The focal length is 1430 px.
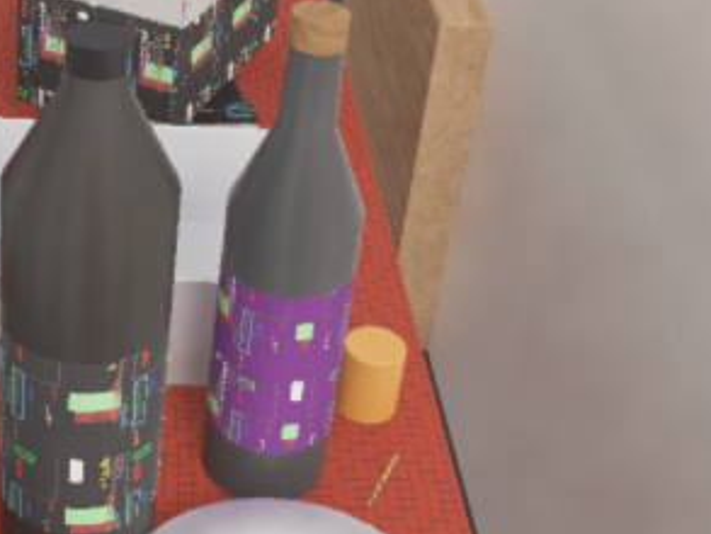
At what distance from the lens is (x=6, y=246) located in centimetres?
67.7

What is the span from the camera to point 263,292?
0.772 metres

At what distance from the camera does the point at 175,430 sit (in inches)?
35.28

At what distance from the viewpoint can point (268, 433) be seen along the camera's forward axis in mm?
824

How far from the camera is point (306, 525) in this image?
82.3cm

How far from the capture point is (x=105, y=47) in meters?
0.633

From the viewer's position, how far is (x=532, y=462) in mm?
1570

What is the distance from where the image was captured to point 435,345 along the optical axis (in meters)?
2.023

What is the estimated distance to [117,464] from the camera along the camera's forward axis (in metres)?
0.738
